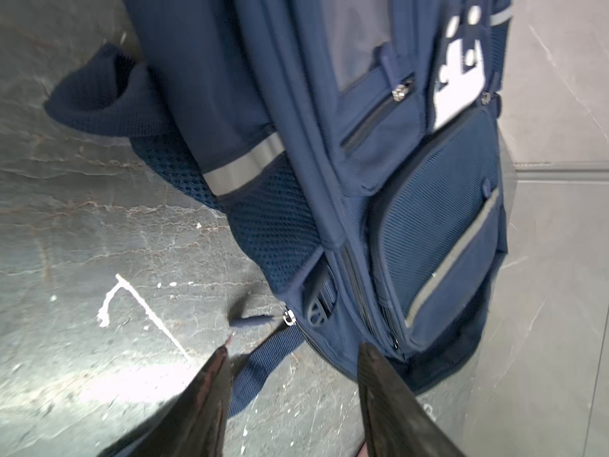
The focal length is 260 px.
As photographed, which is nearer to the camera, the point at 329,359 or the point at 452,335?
the point at 329,359

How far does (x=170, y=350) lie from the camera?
0.501ft

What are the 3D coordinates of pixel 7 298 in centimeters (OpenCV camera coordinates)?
(-12.6, 2.8, 10.5)

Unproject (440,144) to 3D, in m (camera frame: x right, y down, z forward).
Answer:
(0.118, -0.068, 0.222)

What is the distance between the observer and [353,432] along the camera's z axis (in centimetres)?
30.0

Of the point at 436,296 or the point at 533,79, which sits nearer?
the point at 436,296

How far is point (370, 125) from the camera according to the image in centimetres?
16.3

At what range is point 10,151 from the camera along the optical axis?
9.9 cm

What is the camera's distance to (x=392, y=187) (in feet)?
0.616

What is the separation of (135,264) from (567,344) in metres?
0.815

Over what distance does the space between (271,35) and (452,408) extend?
0.679 metres

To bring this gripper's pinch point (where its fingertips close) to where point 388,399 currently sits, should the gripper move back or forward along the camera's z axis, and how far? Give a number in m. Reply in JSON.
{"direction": "back", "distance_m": 0.029}

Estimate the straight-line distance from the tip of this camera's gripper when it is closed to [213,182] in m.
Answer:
0.077

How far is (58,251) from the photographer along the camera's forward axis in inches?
4.47

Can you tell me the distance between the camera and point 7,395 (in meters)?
0.110

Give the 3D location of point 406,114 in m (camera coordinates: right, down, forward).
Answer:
(0.076, -0.080, 0.191)

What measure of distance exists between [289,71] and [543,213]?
791 millimetres

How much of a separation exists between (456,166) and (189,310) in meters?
0.258

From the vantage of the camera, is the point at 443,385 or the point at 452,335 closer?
the point at 452,335

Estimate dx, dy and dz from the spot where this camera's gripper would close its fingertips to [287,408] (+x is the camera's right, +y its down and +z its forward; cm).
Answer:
(-1.1, 9.7, 12.9)

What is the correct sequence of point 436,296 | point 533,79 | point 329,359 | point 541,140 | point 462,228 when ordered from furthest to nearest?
point 541,140 > point 533,79 > point 462,228 > point 436,296 > point 329,359

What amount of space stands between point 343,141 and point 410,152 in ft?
0.310

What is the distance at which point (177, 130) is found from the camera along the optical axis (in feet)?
0.359

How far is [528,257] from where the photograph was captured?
643 mm

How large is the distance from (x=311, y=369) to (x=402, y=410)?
0.636 ft

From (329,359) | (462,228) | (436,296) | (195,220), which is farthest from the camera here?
(462,228)

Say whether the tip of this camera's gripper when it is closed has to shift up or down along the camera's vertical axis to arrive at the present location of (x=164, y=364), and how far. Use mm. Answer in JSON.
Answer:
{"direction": "down", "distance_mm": 28}
